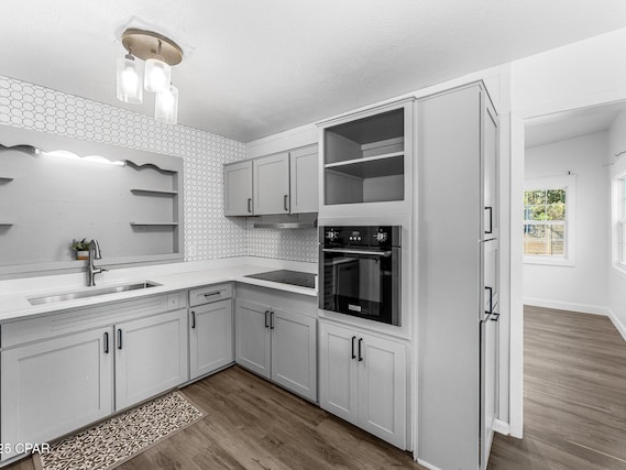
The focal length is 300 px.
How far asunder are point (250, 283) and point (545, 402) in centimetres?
270

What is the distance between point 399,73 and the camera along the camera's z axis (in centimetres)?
216

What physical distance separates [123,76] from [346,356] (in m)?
2.14

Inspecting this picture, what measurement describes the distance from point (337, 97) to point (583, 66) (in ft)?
5.45

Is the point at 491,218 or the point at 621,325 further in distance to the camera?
the point at 621,325

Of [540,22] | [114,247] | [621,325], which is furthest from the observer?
[621,325]

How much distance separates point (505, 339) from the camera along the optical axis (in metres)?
2.06

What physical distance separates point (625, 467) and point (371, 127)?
264 cm

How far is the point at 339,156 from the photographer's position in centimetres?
232

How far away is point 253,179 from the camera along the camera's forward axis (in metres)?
3.30

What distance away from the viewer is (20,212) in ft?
7.88

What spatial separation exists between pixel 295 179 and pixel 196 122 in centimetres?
129

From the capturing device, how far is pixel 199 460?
1893 millimetres

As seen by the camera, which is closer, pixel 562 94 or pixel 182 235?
pixel 562 94

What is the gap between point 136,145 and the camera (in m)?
2.97

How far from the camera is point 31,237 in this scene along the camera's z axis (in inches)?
96.6

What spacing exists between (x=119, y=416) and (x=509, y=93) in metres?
3.68

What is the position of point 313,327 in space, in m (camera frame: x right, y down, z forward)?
(0.00, 0.73, 2.37)

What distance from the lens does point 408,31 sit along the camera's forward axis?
1686mm

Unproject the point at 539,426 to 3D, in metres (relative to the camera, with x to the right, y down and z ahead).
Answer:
(1.65, 1.39, 2.13)

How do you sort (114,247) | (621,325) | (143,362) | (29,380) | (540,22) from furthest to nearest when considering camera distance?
(621,325), (114,247), (143,362), (29,380), (540,22)

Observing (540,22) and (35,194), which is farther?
(35,194)

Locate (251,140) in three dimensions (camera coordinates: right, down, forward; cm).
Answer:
(-78, -122, 388)
